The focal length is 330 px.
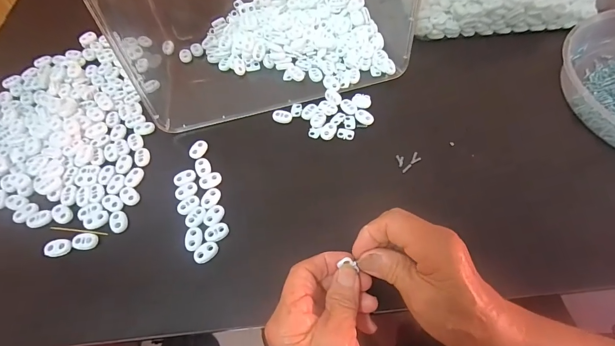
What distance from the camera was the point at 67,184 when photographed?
1.101 feet

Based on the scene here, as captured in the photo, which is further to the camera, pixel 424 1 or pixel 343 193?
pixel 424 1

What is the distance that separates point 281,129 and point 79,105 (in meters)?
0.242

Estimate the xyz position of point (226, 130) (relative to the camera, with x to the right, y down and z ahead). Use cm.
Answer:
(-9.2, -4.8, 37.0)

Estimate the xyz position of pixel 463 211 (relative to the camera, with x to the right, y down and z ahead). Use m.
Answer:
(0.170, 0.042, 0.355)

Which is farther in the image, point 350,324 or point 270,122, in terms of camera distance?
point 270,122

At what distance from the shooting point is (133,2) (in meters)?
0.504

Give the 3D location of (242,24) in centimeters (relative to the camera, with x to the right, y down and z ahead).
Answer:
(-8.4, -19.1, 42.1)

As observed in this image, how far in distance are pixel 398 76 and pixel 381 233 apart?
0.234m

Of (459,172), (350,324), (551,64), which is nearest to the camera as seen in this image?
(350,324)

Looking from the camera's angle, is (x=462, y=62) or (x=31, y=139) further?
(x=462, y=62)

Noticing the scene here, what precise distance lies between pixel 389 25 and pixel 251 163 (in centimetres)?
25.4

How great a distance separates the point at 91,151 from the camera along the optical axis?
0.354 metres

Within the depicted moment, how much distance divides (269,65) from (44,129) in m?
0.264

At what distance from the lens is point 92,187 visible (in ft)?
1.096

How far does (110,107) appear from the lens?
15.15 inches

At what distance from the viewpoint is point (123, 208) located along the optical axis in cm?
32.6

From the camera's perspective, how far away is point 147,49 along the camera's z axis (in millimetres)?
444

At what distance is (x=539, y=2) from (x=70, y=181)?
57.7 centimetres

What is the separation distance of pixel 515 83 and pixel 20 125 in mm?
588

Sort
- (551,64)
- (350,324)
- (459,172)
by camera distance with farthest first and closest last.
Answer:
(551,64) > (459,172) > (350,324)

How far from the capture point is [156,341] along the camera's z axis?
945 mm

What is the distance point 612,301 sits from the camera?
3.223 feet
